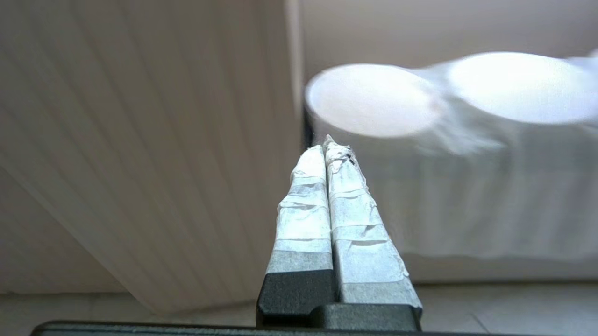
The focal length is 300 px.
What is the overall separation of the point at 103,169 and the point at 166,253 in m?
0.247

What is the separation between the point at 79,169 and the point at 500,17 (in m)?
0.936

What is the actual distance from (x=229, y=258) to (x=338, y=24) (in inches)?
24.35

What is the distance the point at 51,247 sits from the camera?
0.672 meters

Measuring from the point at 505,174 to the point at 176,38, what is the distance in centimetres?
54.6

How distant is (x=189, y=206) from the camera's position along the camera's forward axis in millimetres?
562

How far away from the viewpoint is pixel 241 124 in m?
0.435

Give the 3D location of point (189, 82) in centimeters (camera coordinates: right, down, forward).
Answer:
(-14.4, -11.3, 39.2)

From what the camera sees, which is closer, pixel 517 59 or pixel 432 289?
pixel 517 59

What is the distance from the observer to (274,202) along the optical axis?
549 millimetres

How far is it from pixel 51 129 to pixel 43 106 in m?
0.039

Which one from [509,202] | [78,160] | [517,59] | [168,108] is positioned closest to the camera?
[168,108]

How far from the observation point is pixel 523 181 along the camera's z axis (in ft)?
1.697

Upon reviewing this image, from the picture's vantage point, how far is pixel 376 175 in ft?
1.724

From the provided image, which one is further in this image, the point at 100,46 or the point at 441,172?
the point at 441,172

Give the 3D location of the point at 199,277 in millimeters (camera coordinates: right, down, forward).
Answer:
(-246, 264, 731)

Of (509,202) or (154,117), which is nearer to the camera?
(154,117)

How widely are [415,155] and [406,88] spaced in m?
0.173

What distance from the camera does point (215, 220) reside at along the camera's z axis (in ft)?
1.934

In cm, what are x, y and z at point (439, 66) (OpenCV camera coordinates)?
(31.1, -23.1, 66.9)

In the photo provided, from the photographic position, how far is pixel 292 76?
38.8 cm

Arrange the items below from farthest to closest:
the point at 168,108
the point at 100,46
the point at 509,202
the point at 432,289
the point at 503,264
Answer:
1. the point at 432,289
2. the point at 503,264
3. the point at 509,202
4. the point at 168,108
5. the point at 100,46

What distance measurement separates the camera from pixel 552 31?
0.720 metres
